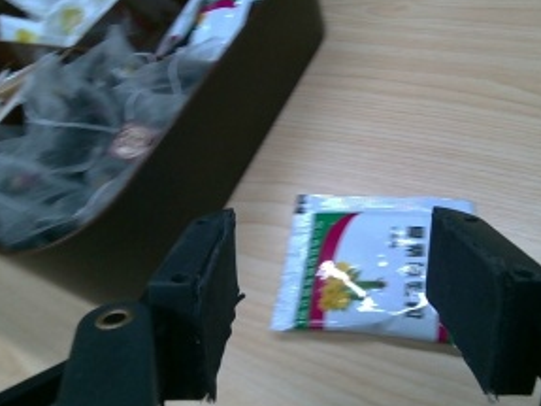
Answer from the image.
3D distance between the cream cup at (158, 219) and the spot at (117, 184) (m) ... no cream cup visible
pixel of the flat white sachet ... (372, 267)
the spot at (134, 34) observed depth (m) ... 0.300
